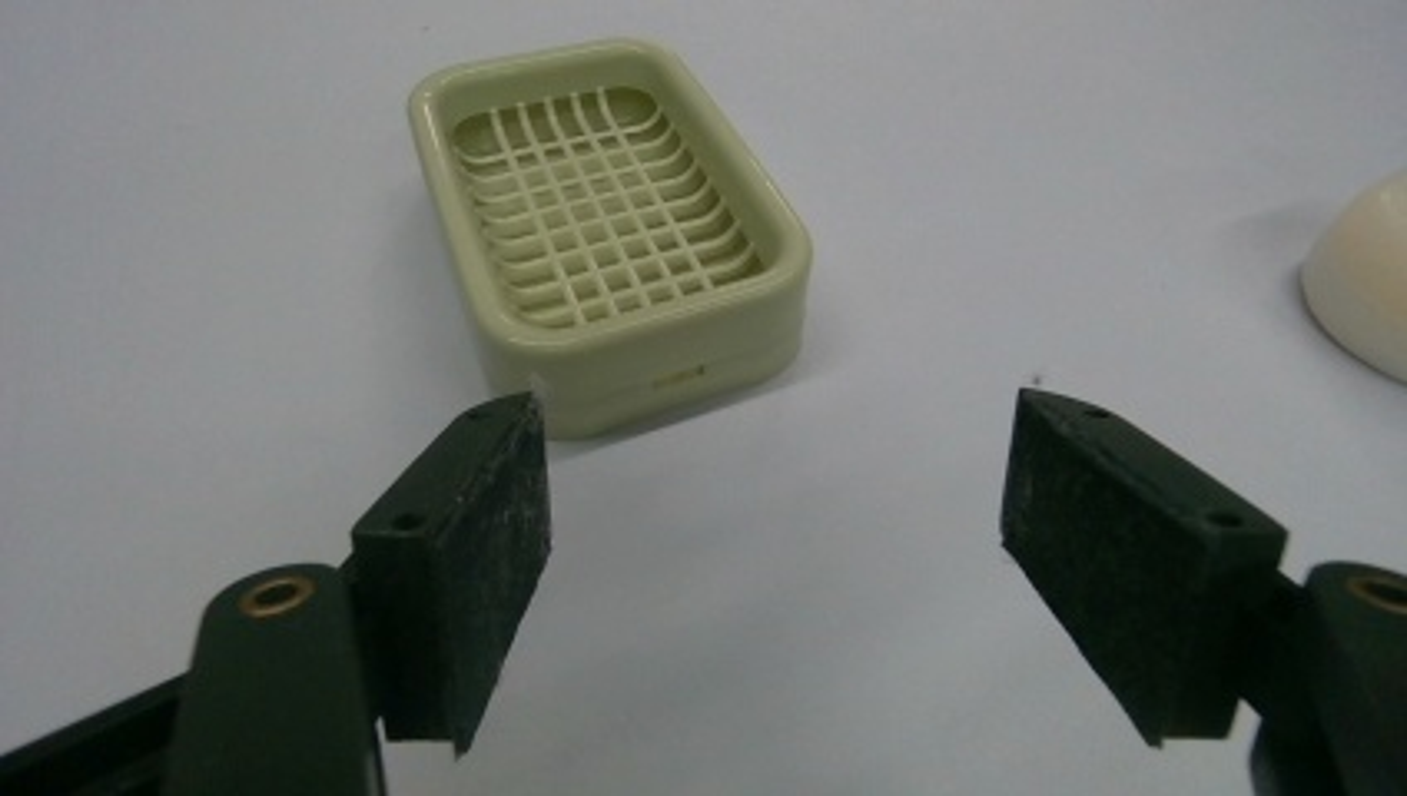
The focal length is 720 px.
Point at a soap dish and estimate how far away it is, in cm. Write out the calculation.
Location: (612, 223)
Edge pixels: (460, 275), (766, 176)
Size in the image = √((766 − 460)² + (275 − 176)²) = 322 px
True size ≈ 8.4 cm
Depth = focal length × true size / size in the image = 720 × 8.4 / 322 = 18.8 cm
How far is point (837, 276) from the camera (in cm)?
21.9
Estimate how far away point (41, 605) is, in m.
0.151
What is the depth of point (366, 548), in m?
0.067
